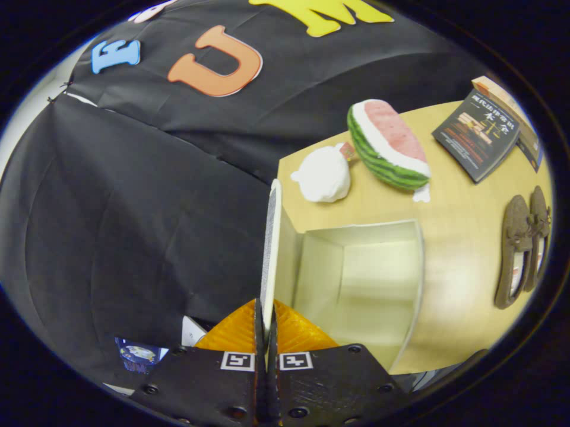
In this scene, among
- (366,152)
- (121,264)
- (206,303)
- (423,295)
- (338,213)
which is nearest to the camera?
(423,295)

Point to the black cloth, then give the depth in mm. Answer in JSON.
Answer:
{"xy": [135, 225], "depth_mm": 670}

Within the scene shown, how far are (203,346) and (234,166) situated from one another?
3.297 ft

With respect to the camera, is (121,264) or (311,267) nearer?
(311,267)

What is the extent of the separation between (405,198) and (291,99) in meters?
0.535

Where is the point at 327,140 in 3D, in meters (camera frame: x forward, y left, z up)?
(0.674, -0.167, 0.319)

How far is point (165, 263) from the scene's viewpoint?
0.782m

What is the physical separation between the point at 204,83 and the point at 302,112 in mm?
398

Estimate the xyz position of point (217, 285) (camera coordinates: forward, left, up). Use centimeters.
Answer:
(96.5, 37.6, -47.0)

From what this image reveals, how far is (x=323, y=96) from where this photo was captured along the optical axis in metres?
0.547

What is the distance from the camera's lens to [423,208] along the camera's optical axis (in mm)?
347

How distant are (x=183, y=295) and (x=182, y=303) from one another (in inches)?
2.60

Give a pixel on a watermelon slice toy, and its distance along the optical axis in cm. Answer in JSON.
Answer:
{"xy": [387, 145], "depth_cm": 32.5}

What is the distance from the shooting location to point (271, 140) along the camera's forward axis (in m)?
0.794

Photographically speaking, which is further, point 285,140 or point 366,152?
point 285,140

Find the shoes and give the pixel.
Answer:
[524,243]

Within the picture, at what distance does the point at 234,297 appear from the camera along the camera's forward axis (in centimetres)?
102.9

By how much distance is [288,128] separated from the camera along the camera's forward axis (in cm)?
72.0

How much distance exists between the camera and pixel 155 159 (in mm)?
692

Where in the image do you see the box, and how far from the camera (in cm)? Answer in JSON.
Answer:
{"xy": [361, 279], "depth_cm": 37.6}

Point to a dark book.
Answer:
(477, 136)

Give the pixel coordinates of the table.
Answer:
(456, 254)

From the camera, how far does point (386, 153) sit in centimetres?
32.9
